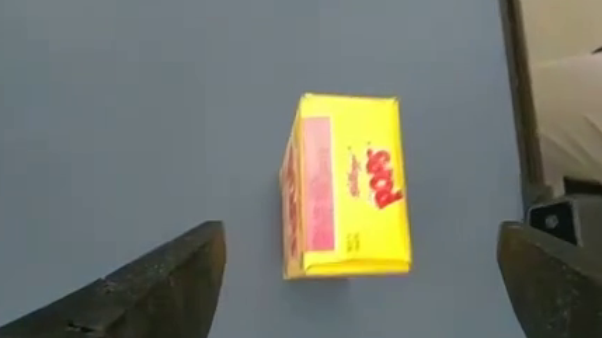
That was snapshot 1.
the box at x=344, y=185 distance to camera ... 17.0 centimeters
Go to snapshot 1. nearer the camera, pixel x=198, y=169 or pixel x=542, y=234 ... pixel x=542, y=234
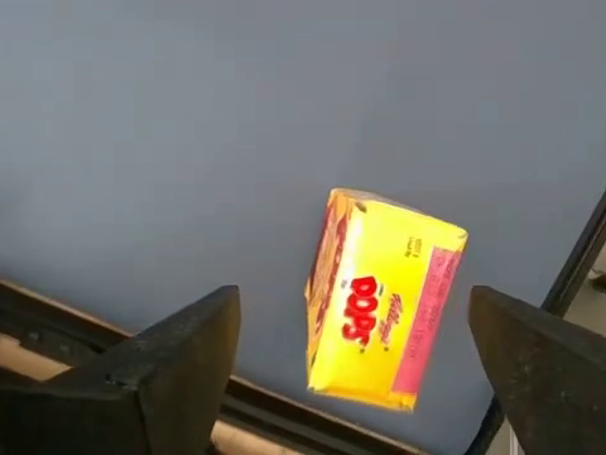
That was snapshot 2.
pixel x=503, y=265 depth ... 26.8 centimeters
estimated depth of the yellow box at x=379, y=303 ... 13.8 centimeters
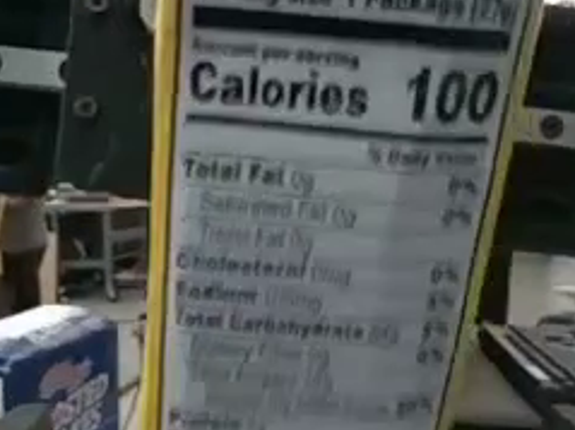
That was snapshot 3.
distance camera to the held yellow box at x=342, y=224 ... 9.0 centimeters
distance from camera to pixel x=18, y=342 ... 24.4 centimeters
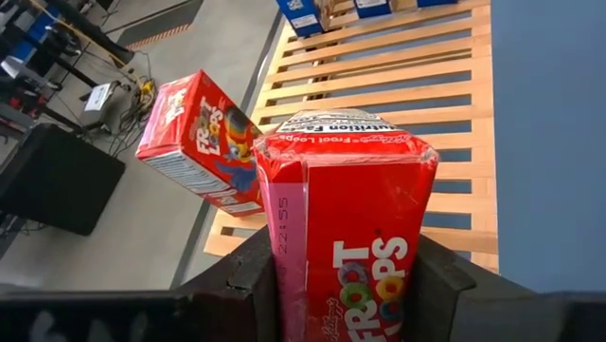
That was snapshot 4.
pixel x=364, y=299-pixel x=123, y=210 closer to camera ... pixel x=364, y=299
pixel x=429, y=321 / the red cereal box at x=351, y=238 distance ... 2.5 centimeters
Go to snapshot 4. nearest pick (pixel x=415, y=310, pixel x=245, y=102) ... pixel x=415, y=310
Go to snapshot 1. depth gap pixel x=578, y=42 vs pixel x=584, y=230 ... 106.6 centimeters
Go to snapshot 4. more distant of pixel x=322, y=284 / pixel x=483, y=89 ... pixel x=483, y=89
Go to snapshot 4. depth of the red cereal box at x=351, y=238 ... 7.1 centimeters
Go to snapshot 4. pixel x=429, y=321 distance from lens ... 6.8 centimeters
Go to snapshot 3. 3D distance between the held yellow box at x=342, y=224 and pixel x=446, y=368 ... 2.3 centimeters
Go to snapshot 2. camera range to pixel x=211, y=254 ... 26.4 centimeters
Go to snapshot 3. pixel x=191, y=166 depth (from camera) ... 8.7 centimeters
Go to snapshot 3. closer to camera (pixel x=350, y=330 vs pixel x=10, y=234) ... pixel x=350, y=330
